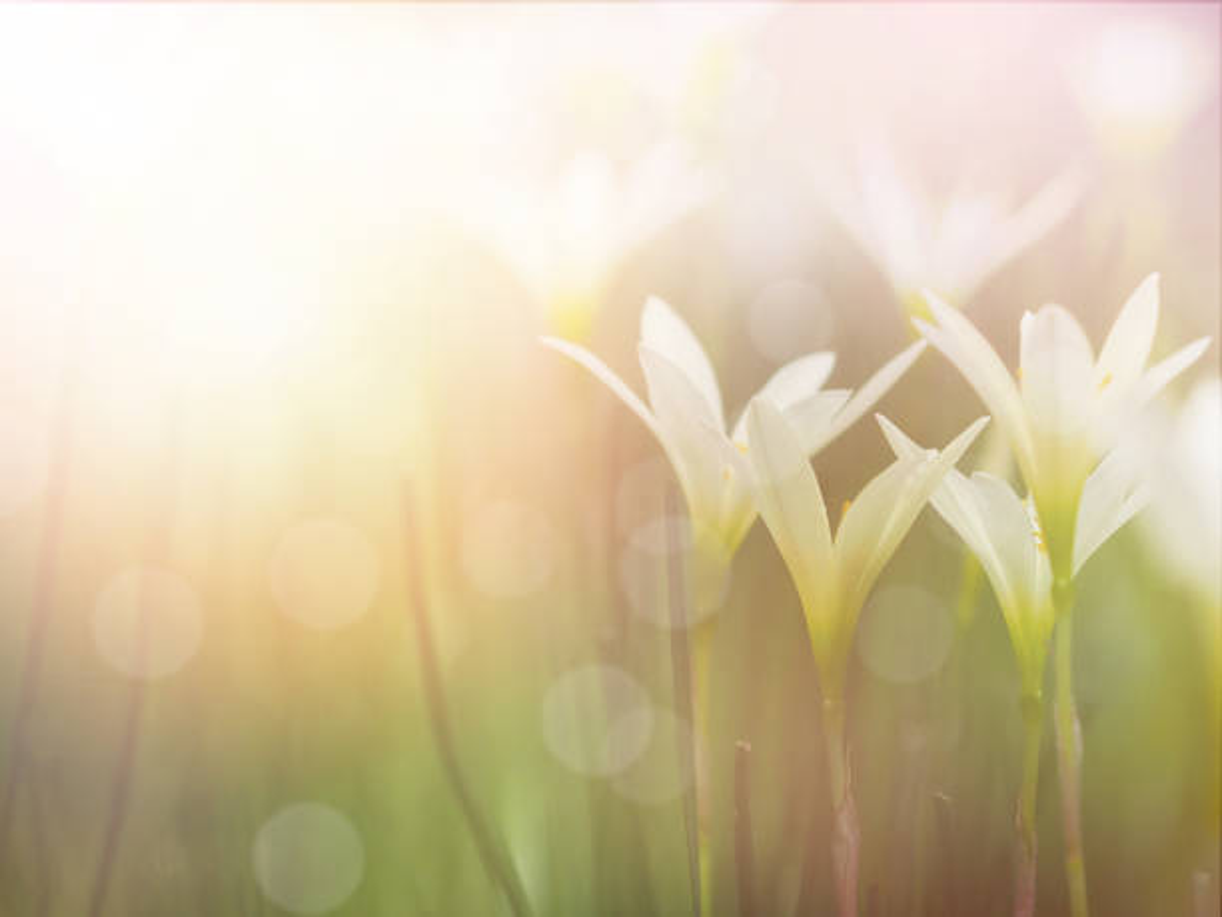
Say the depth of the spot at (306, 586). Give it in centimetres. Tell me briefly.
Looks like 33.4 cm.
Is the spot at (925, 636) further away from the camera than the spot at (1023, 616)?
yes
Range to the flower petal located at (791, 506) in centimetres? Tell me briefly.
Maybe 22.6 cm.
